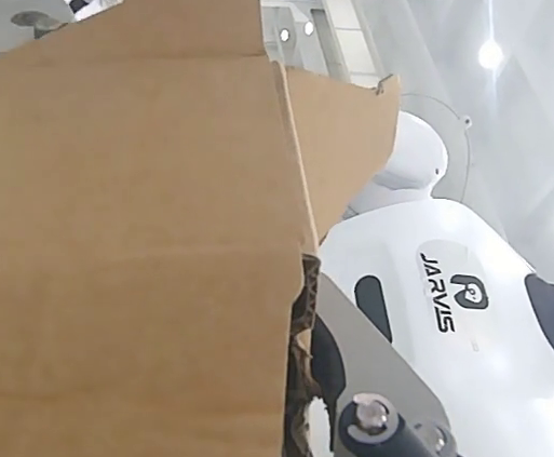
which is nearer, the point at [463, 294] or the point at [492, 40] point at [463, 294]
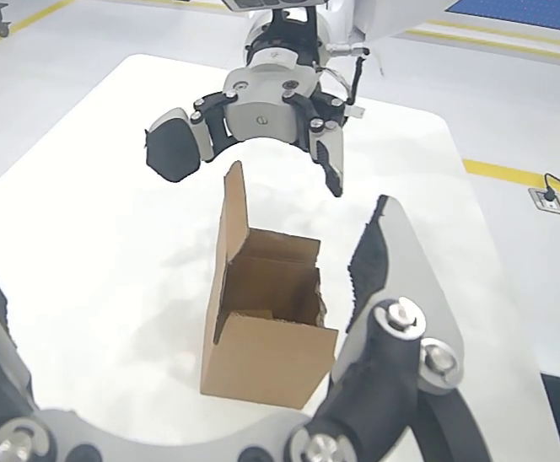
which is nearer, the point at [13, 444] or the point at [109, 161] point at [13, 444]
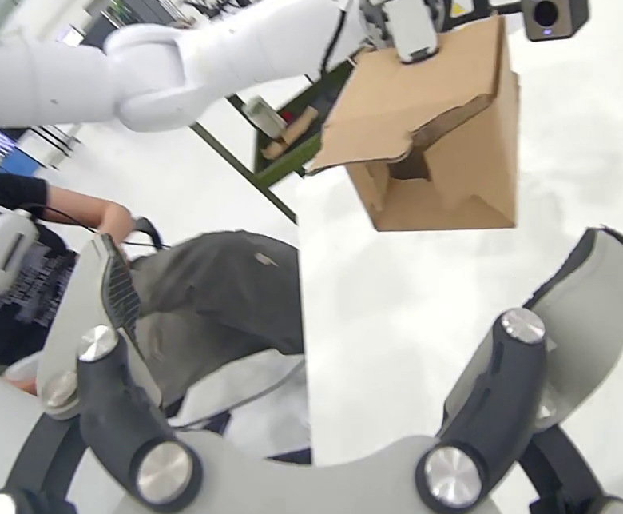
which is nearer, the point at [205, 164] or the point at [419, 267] point at [419, 267]
